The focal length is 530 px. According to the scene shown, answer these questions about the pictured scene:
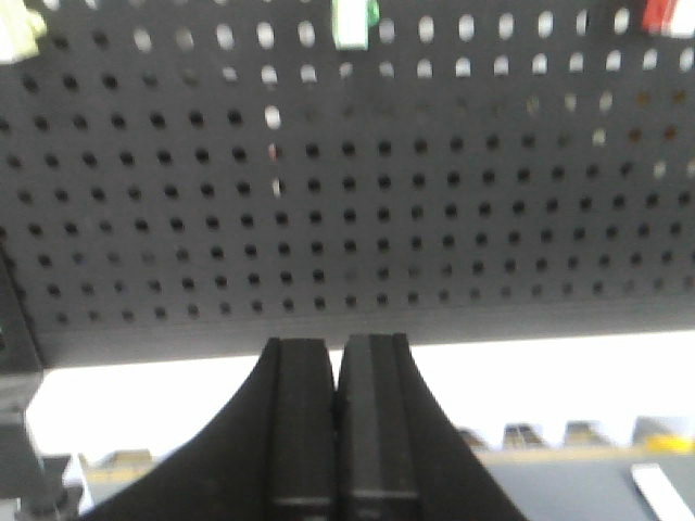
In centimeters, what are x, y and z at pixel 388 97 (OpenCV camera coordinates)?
(2.3, -6.1, 23.4)

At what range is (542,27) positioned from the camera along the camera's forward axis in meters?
0.227

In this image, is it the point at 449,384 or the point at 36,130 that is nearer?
the point at 36,130

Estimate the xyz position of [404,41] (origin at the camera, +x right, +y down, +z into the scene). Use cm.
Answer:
(2.9, -8.1, 22.4)

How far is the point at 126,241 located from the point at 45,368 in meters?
0.091

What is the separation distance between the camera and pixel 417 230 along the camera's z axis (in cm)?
26.4

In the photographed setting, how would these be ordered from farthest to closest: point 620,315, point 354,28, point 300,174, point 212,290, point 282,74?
1. point 620,315
2. point 212,290
3. point 300,174
4. point 282,74
5. point 354,28

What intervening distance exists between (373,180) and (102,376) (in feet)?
0.570

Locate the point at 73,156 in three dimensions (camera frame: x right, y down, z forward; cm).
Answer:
(-11.3, -3.5, 23.4)

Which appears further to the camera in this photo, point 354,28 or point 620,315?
point 620,315

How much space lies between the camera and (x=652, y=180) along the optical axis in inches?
10.32

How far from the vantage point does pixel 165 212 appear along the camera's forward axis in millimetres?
249

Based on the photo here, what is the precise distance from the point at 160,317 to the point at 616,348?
0.242 metres

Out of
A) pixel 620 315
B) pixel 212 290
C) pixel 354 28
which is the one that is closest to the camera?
pixel 354 28

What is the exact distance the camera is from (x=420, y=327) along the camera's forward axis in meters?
0.290

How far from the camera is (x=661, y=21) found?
21.8 cm

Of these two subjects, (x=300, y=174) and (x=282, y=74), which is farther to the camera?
(x=300, y=174)

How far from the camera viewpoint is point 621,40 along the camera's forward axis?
9.16 inches

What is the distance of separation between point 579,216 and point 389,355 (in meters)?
0.202

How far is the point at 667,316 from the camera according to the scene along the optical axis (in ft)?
0.972

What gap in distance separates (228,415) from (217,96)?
17.1cm

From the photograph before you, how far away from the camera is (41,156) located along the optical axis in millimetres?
233

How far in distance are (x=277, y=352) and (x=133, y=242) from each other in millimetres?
172
